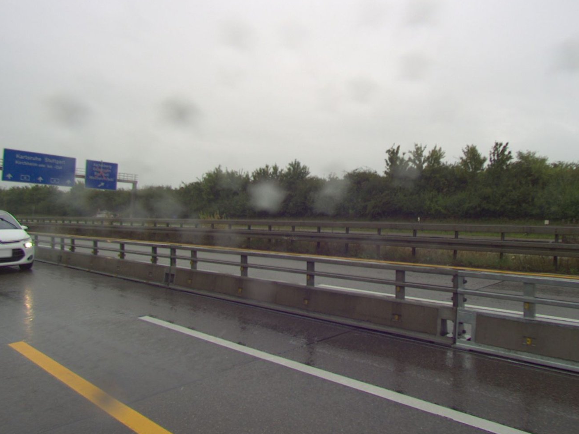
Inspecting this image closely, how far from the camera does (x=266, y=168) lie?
57091 mm

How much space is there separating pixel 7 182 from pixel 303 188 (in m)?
40.8

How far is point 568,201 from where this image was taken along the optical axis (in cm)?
3199

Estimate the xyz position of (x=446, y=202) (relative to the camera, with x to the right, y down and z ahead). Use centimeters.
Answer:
(1418, -125, 3912)

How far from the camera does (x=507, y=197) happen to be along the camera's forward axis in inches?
1404

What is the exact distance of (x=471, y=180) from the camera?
39180mm

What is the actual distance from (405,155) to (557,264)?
116 feet

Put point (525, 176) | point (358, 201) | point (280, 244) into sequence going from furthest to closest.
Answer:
point (358, 201) > point (525, 176) > point (280, 244)

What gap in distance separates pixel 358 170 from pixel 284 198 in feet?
30.3

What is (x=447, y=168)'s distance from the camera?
41.1 meters

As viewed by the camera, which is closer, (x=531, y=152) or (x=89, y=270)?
(x=89, y=270)

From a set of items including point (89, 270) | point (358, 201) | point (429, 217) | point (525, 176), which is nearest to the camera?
point (89, 270)

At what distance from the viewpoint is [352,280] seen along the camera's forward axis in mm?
9825

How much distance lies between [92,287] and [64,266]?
66.7 inches

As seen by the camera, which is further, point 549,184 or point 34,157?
point 34,157

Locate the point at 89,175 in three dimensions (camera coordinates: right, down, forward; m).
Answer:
(-30.45, -6.23, 69.03)

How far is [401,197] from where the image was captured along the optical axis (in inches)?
1653

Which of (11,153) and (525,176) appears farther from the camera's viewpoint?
(11,153)

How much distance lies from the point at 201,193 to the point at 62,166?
20282 mm

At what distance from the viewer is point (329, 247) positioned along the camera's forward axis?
51.9 feet

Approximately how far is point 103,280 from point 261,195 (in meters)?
46.4

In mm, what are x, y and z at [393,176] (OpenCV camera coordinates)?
(10786, -4022, 44932)

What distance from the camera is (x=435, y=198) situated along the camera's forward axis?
131 ft
